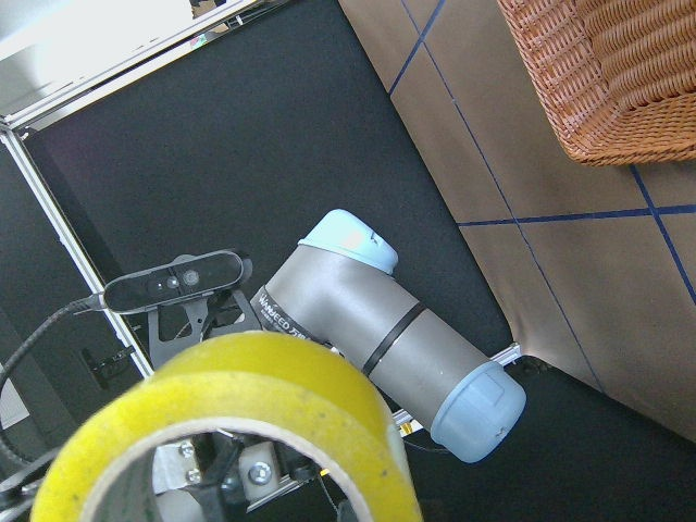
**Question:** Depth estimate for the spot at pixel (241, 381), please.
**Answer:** ~10.5 cm

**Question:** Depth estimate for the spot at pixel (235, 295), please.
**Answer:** ~33.7 cm

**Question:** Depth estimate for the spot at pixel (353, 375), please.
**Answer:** ~13.1 cm

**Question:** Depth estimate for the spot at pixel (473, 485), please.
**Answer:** ~102.8 cm

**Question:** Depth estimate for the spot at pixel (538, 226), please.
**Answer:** ~90.7 cm

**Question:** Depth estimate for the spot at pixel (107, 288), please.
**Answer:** ~32.4 cm

